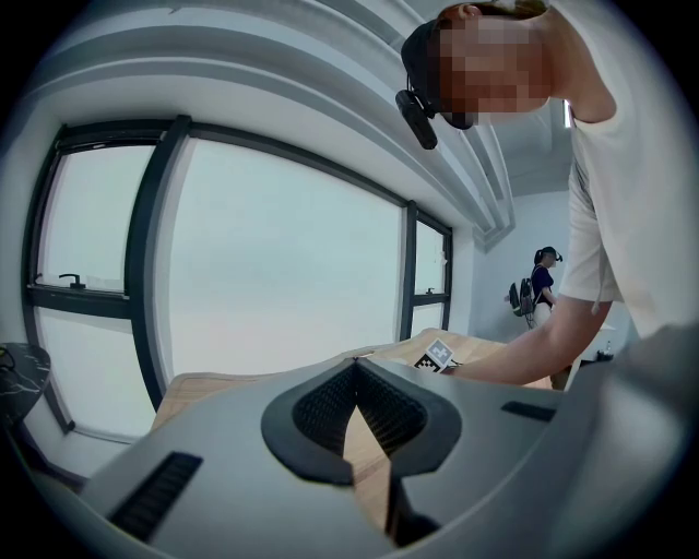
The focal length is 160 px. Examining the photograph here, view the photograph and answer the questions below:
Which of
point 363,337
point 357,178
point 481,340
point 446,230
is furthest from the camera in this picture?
point 446,230

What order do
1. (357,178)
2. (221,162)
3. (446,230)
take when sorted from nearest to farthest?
(221,162), (357,178), (446,230)

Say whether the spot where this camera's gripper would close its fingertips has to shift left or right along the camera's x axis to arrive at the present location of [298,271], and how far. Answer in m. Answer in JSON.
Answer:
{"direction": "left", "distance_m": 0.303}

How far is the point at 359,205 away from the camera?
115.9cm

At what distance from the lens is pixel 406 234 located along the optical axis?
54.66 inches

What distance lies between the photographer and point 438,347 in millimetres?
364

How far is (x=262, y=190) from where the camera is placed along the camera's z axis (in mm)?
771

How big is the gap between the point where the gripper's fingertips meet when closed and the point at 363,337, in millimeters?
1167

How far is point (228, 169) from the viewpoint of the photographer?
2.141ft

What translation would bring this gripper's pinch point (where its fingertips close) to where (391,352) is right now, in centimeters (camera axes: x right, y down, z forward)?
(17.7, 28.6, 59.0)

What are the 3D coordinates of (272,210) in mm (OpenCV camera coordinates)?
(-425, -366, 810)

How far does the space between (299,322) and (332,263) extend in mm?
412

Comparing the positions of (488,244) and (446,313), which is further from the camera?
(488,244)

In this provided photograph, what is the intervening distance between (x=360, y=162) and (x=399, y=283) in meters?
0.991

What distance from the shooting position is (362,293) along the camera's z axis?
1.184m

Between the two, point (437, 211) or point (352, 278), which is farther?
point (437, 211)

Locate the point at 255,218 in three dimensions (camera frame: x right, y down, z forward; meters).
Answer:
(-0.497, -0.305, 0.760)

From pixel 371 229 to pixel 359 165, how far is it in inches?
18.48

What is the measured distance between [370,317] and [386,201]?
3.196 ft

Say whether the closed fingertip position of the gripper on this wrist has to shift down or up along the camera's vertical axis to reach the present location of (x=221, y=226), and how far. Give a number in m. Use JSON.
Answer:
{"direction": "up", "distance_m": 0.302}

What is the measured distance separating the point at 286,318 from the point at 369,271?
26.35 inches

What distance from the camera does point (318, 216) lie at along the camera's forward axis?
0.971 meters

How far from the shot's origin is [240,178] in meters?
0.696

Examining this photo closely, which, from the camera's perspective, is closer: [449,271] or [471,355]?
[471,355]

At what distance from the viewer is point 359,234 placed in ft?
3.817

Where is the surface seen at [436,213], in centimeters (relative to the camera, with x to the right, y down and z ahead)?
(90.1, -67.7, 156.3)

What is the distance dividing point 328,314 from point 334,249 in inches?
16.59
